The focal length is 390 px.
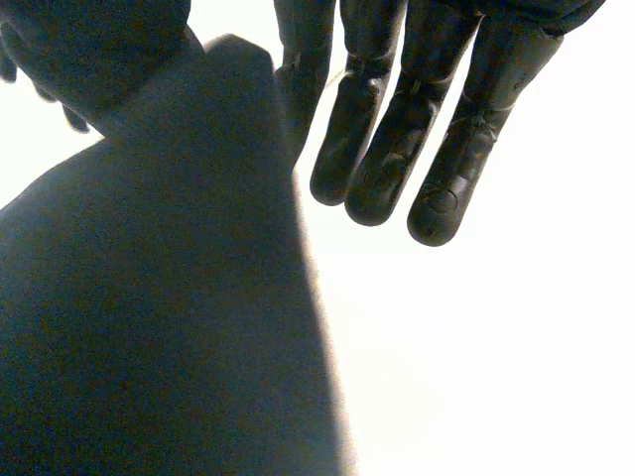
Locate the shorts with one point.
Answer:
[160,318]

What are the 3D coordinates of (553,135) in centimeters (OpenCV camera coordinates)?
(39.4, -16.4, 63.8)

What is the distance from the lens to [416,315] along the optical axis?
581 millimetres

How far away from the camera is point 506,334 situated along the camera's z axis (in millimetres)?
528

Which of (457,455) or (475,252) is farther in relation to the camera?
(475,252)

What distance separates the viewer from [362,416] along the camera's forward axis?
1.767 feet

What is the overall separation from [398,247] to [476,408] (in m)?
0.259

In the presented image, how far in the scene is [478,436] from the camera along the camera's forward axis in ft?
1.585

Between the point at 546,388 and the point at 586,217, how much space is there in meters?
0.254

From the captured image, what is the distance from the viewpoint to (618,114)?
2.008 feet

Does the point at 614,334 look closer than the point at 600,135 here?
Yes

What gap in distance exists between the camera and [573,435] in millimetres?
453

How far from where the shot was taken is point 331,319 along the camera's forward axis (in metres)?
0.622

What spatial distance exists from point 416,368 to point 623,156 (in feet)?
1.475

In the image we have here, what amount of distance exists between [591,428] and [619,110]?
0.481m

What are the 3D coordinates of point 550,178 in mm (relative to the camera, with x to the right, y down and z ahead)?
(371, -88, 610)

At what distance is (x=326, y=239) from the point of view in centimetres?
69.6
